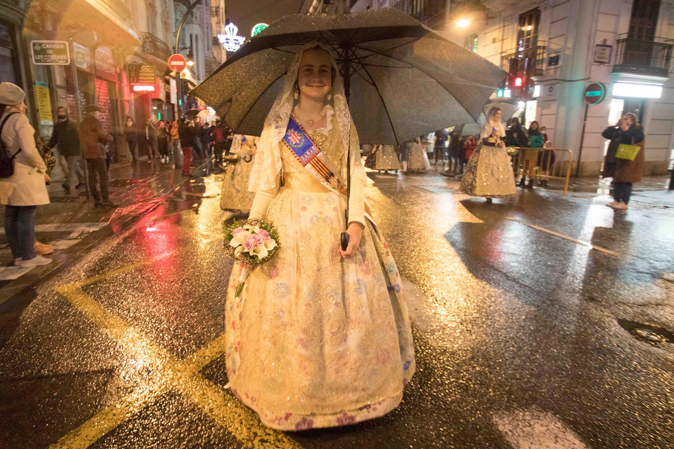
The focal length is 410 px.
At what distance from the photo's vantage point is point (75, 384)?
2.61m

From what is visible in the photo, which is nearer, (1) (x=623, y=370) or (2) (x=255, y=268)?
(2) (x=255, y=268)

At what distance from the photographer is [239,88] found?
2525 millimetres

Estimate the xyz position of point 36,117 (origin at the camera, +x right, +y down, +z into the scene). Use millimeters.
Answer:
(-8507, -3033, 11316)

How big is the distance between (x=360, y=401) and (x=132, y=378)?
154cm

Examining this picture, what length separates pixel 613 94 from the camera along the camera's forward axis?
17037 millimetres

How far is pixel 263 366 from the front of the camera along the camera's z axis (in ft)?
7.15

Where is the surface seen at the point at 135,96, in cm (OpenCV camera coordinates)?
(-1107, -704, 2220)

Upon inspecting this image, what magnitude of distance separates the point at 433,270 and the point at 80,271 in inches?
162

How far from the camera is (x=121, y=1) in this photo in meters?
15.9

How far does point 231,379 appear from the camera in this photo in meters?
2.44

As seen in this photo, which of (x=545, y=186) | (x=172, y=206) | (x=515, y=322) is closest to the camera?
(x=515, y=322)

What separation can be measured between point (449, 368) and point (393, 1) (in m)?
34.7

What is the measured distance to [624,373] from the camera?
2.90 metres

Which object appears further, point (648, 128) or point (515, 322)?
point (648, 128)

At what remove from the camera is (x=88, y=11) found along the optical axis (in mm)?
13453

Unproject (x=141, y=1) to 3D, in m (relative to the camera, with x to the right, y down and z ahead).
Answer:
(-10.85, -12.40, 22.39)

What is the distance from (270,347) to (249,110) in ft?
4.85

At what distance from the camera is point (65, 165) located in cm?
976

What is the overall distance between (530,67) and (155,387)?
62.9 feet

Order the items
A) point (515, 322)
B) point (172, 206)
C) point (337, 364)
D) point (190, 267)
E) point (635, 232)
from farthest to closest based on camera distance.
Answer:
1. point (172, 206)
2. point (635, 232)
3. point (190, 267)
4. point (515, 322)
5. point (337, 364)

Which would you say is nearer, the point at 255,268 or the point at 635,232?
the point at 255,268

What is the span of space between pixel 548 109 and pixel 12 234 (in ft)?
60.2
